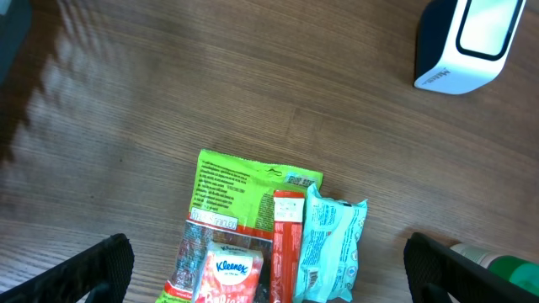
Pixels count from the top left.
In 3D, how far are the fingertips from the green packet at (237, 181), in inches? 7.6 inches, roughly.
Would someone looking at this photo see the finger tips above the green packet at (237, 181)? No.
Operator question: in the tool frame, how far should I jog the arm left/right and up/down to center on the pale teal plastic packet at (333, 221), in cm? It's 6.8 centimeters to the right and 12.1 centimeters down.
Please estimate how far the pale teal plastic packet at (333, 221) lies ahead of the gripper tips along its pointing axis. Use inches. 6.2 inches more.
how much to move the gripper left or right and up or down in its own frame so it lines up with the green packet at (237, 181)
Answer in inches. To line the gripper up with the green packet at (237, 181) in its own frame, it should move 1.3 inches to the left and 3.2 inches down.
